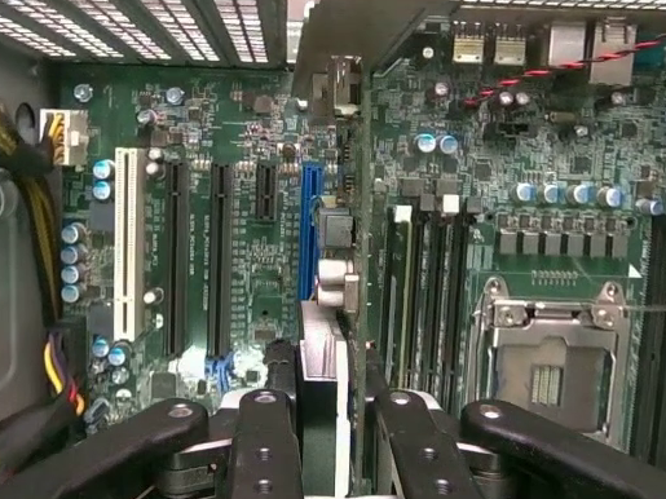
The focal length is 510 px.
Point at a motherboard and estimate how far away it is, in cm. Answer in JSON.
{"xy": [214, 195], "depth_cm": 22.6}
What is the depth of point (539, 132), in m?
0.23
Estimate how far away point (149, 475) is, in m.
0.09
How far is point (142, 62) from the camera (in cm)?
22.5
